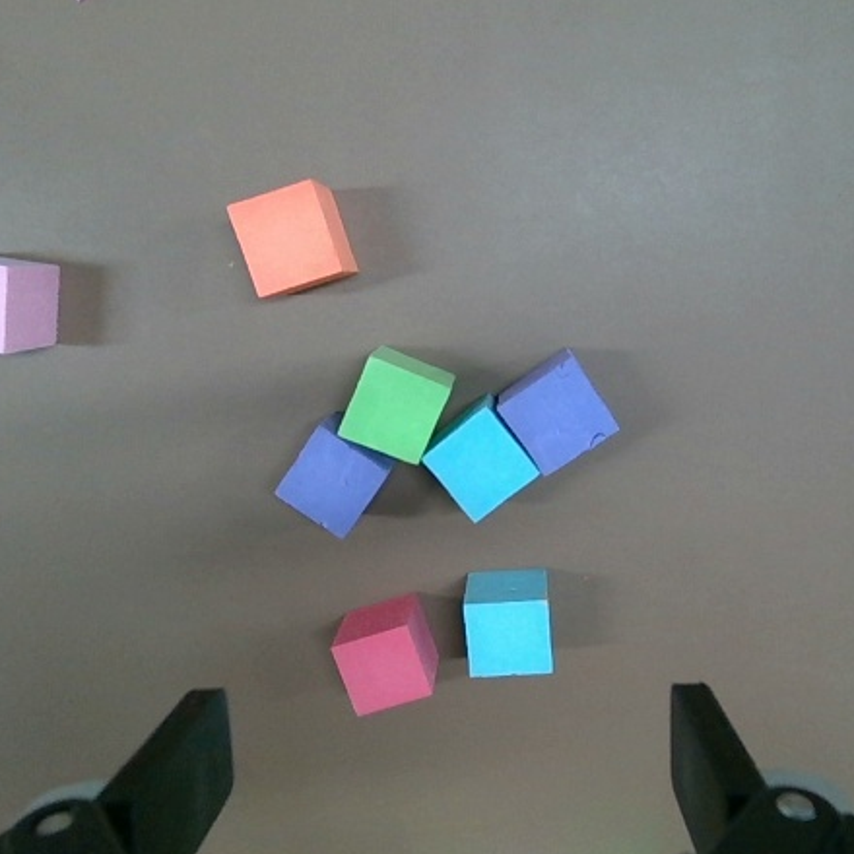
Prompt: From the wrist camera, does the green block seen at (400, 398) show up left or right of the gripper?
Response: left

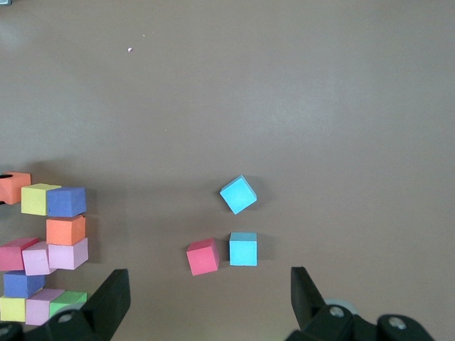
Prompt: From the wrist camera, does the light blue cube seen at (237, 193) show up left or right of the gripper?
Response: right

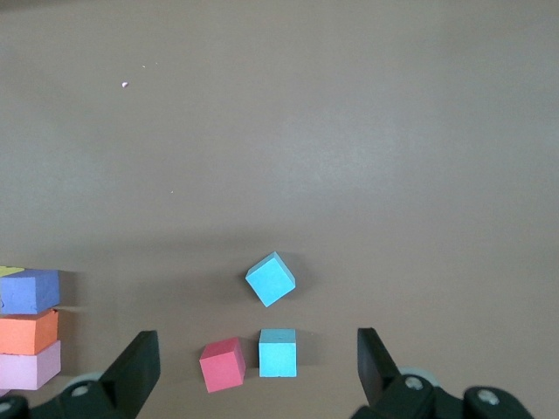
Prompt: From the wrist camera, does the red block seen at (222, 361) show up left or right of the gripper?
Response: left

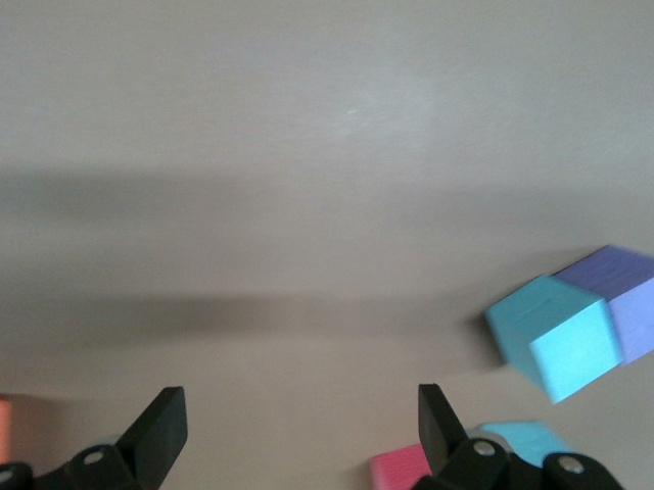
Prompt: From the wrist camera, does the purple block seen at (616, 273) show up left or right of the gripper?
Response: right

